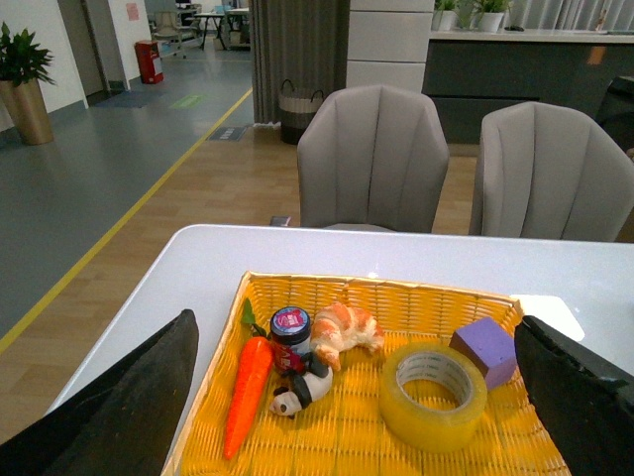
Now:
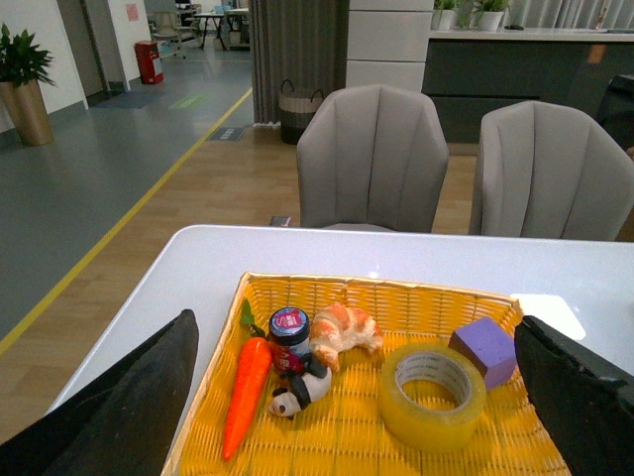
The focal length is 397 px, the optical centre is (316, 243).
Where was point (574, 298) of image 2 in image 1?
[574, 299]
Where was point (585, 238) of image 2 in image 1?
[585, 239]
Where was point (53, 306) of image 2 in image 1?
[53, 306]
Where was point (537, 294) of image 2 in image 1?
[537, 294]
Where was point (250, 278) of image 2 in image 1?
[251, 277]
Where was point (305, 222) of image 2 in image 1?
[305, 222]
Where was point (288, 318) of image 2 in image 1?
[290, 318]
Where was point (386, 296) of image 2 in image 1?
[387, 295]
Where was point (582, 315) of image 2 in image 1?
[582, 316]
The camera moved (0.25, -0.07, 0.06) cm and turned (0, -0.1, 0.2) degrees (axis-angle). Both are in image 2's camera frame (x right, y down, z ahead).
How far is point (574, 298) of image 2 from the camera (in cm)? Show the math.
In image 1: (574, 299)
Lens distortion: small
With the camera's turn undone = (574, 299) rotated by (0, 0.1, -0.2) degrees = (575, 298)
Parallax in x = 575 − 574 = 1 px, too small to triangulate
Depth ≈ 62.9 cm
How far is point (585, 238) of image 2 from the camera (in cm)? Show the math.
In image 1: (585, 239)
Lens distortion: small
With the camera's turn undone = (585, 239) rotated by (0, 0.1, -0.2) degrees = (586, 238)
Parallax in x = 586 − 585 = 1 px, too small to triangulate
Depth ≈ 100.8 cm
